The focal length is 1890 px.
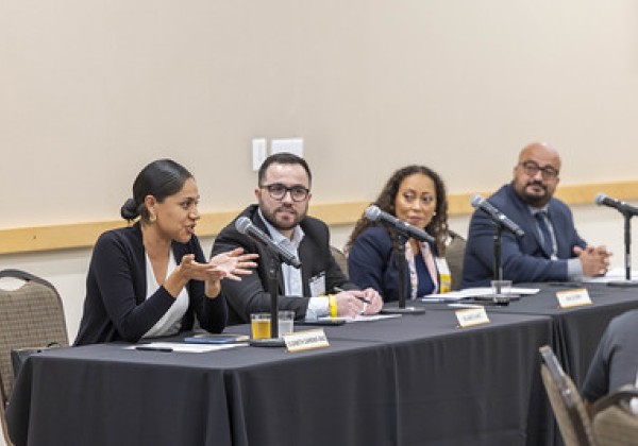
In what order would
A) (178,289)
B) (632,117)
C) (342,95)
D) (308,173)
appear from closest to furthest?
(178,289), (308,173), (342,95), (632,117)

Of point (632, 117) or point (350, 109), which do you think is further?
point (632, 117)

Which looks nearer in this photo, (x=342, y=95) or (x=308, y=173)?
(x=308, y=173)

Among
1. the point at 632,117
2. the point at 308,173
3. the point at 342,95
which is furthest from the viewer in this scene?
the point at 632,117

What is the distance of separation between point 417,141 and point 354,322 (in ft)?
12.9

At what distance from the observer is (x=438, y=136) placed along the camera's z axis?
10368 mm

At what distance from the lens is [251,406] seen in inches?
194

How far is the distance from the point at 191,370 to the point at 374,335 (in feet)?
3.53

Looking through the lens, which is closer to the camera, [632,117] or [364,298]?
[364,298]

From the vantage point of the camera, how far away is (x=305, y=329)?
19.8 feet

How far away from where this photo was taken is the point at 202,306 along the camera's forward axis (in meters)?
6.12

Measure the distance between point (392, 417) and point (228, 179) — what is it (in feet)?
11.3

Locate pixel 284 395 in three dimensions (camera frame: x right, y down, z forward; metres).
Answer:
(-0.09, 0.46, 5.09)

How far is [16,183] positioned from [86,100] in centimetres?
54

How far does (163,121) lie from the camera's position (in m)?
8.49

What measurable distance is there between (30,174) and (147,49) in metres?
0.90

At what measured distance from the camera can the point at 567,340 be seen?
662cm

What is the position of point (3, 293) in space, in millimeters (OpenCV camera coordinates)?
(-1078, 242, 6480)

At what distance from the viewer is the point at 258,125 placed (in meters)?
9.06

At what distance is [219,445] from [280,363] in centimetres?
36

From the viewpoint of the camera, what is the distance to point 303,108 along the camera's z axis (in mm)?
9348

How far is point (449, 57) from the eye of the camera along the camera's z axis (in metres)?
10.4

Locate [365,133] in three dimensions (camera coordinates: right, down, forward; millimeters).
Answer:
(239, -465, 9800)
